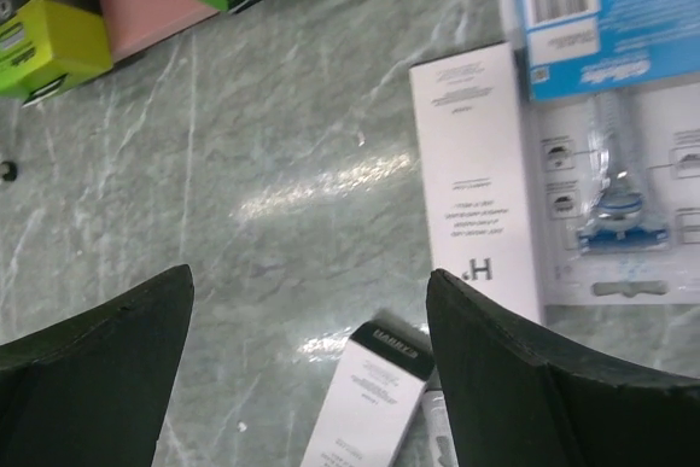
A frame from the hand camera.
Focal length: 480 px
[request] From the wrist camera's view, if the gripper slides left, is it moving away from or toward the blue-carded blister pack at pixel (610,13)?
[reply] Away from.
[request] Would shifting the gripper slightly rightward, as seen by the camera, bring it nearer to the blue-carded blister pack?
[reply] Yes.
